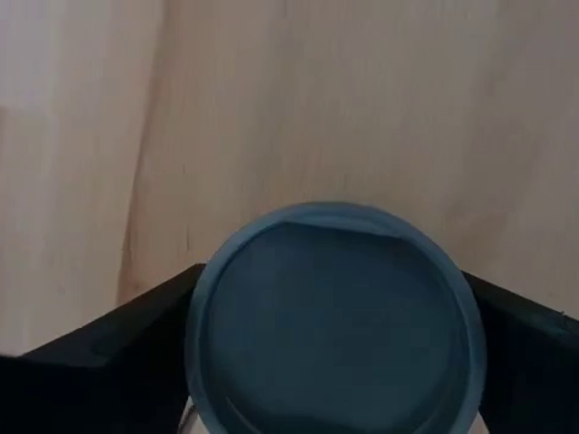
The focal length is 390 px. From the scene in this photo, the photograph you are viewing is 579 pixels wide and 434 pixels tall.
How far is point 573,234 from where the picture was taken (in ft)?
0.589

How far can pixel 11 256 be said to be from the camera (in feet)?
0.654

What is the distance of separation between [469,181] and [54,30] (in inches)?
8.25

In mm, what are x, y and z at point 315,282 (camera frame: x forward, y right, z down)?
(89, 6, 15)

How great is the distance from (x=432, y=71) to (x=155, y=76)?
0.130m

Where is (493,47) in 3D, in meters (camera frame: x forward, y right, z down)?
(0.175, 0.093, -0.077)

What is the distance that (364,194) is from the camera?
18.4 cm

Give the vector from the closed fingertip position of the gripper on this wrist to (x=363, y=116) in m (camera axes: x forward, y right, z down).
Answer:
(0.072, 0.022, -0.067)

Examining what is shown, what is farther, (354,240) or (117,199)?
(117,199)

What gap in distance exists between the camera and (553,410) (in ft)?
0.214

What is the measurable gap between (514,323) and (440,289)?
0.055 ft

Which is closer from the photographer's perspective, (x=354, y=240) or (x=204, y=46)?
(x=354, y=240)

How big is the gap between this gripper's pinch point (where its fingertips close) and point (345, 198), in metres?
0.083

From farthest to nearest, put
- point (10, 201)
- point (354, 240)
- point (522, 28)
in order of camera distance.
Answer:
point (10, 201), point (522, 28), point (354, 240)

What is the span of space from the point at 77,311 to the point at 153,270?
0.046 meters

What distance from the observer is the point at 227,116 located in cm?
18.6

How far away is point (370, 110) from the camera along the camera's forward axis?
0.181 meters

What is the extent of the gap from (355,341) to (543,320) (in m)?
0.038

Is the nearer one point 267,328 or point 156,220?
point 267,328

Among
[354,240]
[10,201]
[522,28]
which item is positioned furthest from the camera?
[10,201]

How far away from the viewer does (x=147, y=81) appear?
0.614 ft

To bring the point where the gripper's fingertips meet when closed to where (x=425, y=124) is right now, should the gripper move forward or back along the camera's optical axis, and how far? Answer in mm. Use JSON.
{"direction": "forward", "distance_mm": 70}

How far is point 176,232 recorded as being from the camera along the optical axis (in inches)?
7.58

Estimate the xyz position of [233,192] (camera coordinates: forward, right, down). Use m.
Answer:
(0.189, -0.027, -0.012)

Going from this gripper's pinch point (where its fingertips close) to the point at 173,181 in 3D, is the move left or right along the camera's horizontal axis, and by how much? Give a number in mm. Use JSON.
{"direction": "left", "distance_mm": 69}

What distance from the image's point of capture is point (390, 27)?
17.7 cm

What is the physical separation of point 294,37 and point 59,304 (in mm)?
176
